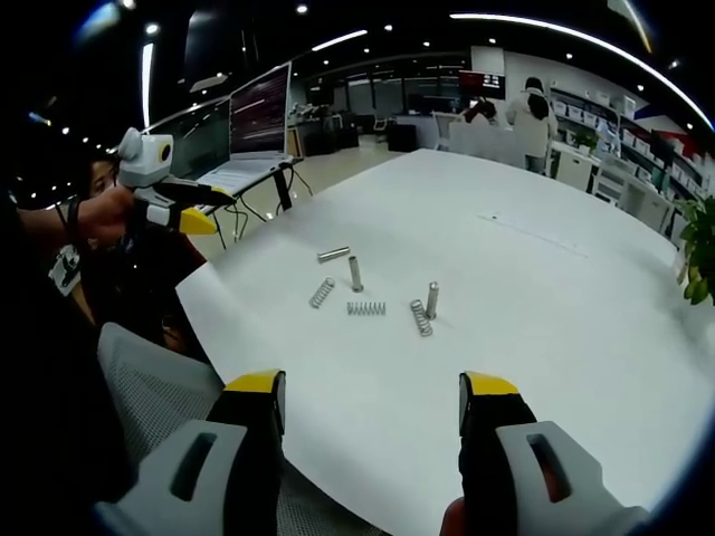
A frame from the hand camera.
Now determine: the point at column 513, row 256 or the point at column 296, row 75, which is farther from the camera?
point at column 296, row 75
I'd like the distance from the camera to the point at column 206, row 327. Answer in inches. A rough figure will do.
13
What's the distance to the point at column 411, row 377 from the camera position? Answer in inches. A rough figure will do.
9
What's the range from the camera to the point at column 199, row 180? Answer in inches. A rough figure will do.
22
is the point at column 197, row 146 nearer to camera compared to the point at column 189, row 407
nope
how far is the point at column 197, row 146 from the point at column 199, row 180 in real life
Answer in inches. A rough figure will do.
204
